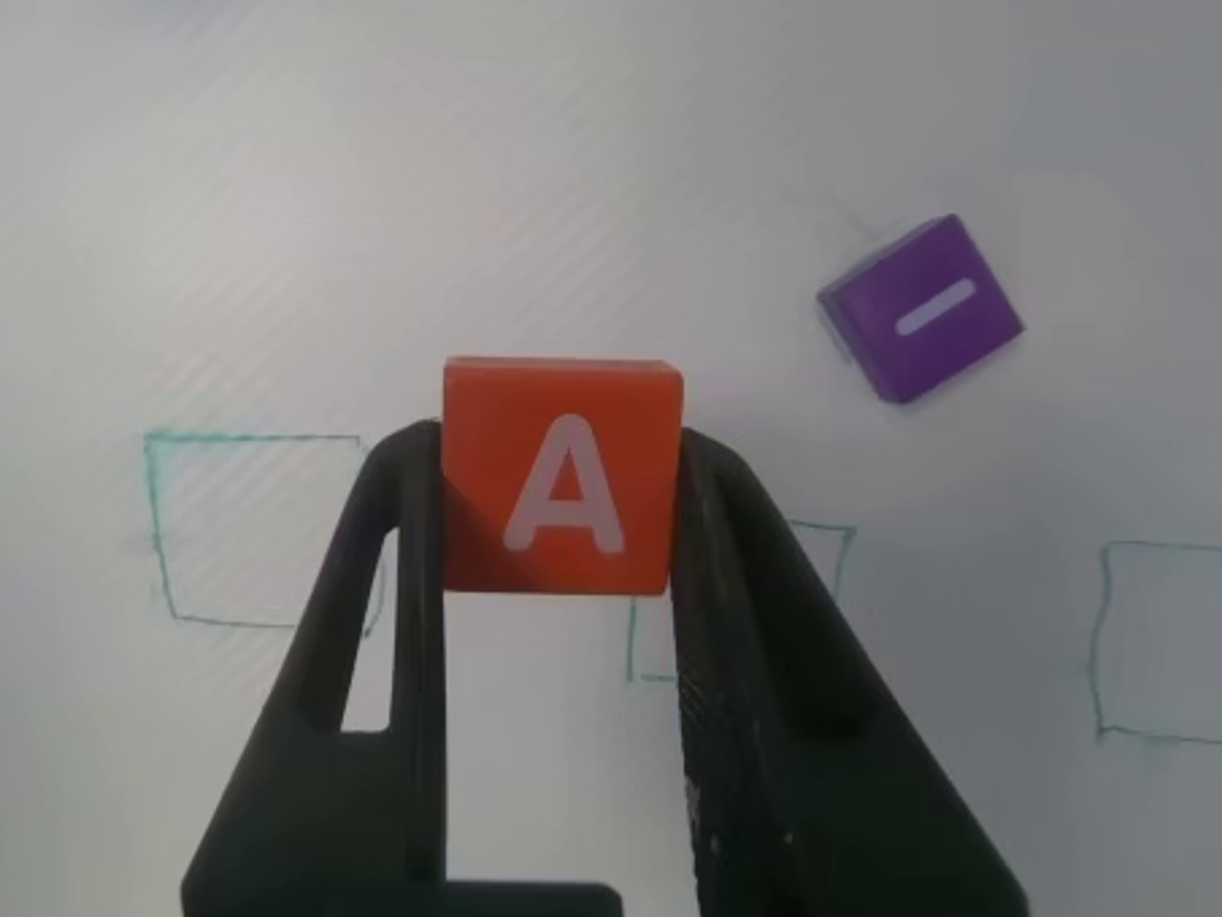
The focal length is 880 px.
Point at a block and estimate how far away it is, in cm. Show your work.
Position in the image: (560, 474)
Endpoints: (558, 594), (564, 361)
Apparent span = √((564 - 558)² + (594 - 361)²) = 233 px
Actual span ≈ 3.0 cm
Distance from the camera = focal length · actual span / apparent span = 880 · 3.0 / 233 = 11.3 cm
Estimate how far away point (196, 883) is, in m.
0.068
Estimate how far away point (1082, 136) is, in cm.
19.1
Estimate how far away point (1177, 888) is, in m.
0.216
